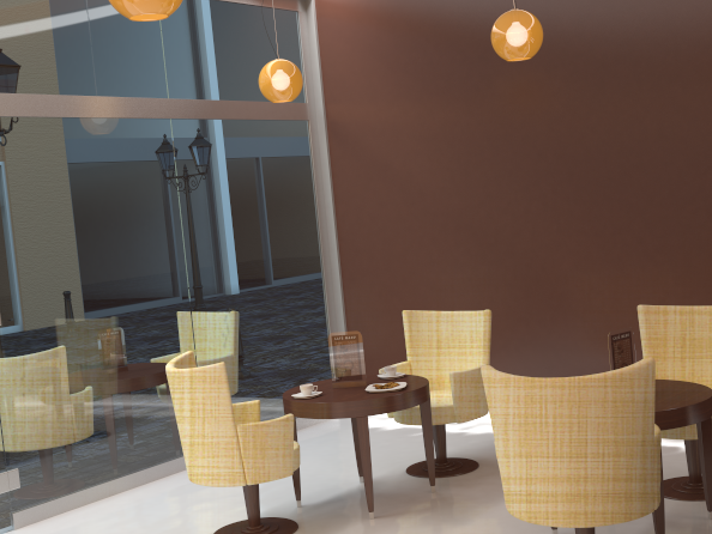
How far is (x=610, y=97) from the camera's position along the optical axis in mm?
7272

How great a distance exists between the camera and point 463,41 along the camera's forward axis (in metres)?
8.01

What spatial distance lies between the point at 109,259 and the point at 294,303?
190 centimetres

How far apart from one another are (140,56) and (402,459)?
332cm

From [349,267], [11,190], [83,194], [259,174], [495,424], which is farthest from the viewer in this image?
[349,267]

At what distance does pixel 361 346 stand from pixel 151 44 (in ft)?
9.13

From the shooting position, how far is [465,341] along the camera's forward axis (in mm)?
7082

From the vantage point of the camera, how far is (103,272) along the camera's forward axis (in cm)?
709

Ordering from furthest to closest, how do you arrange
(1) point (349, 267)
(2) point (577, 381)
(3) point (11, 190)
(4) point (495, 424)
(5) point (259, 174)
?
(1) point (349, 267) → (5) point (259, 174) → (3) point (11, 190) → (4) point (495, 424) → (2) point (577, 381)

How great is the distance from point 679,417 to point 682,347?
1346mm

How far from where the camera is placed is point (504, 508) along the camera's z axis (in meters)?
5.91

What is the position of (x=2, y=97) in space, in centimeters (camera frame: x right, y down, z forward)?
(-215, -103, 653)

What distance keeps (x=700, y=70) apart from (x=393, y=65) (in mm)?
2547

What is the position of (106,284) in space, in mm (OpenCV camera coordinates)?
(-1660, 115, 7105)

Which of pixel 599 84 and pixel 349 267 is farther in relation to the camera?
pixel 349 267

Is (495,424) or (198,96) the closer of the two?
(495,424)

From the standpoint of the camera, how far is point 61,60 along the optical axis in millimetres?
6898

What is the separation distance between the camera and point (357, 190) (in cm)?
878

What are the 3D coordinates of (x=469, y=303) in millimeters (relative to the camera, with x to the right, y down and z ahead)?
(879, 284, 8229)

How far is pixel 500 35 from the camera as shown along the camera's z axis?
5.97 m

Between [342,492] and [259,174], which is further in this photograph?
[259,174]

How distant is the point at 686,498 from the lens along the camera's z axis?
571cm

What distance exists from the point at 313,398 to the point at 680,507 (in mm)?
2095
